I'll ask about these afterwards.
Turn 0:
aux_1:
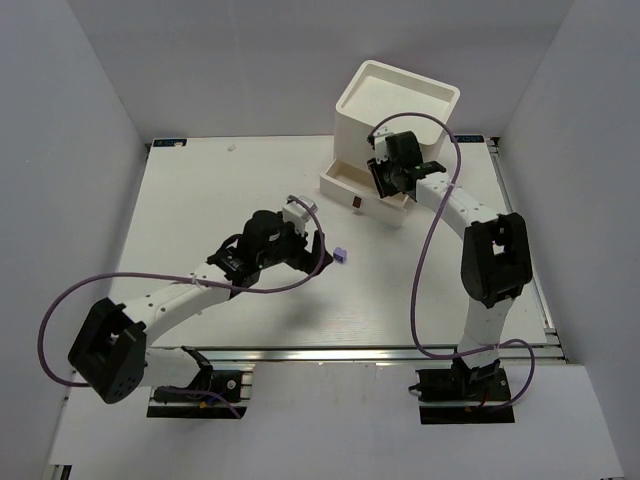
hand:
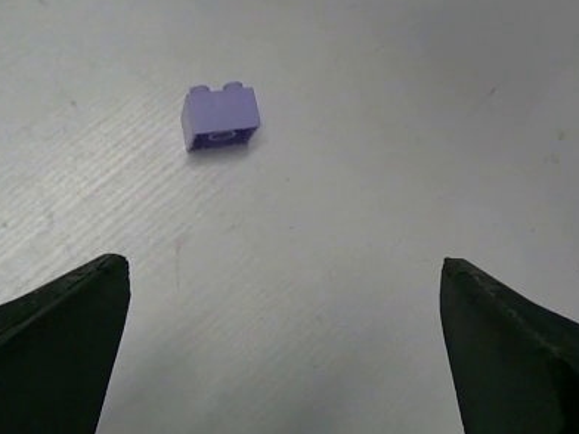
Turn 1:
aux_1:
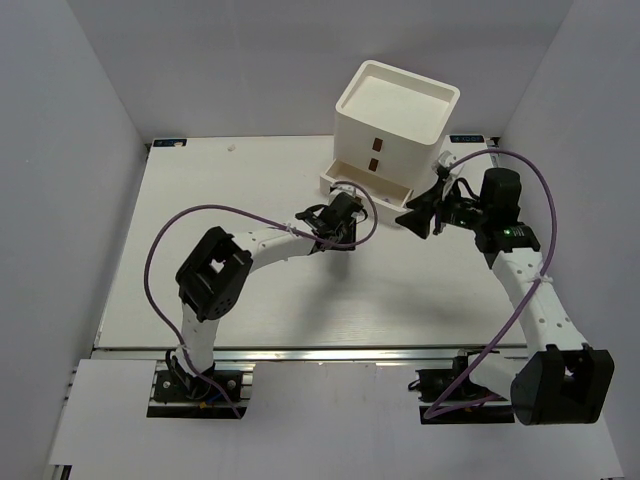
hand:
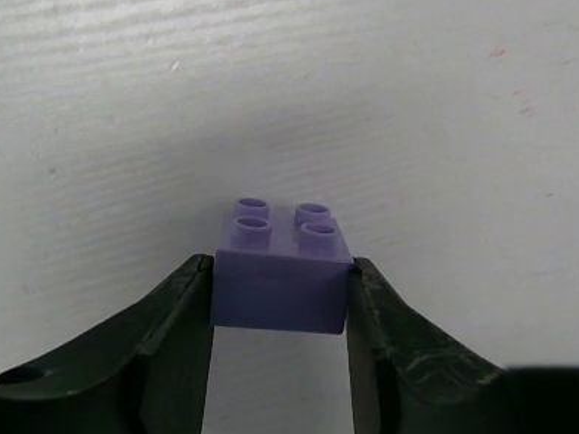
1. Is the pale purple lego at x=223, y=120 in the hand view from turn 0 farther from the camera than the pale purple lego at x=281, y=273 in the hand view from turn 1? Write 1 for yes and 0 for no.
1
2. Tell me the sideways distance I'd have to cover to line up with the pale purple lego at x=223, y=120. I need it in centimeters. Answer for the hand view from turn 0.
3.1 to the left
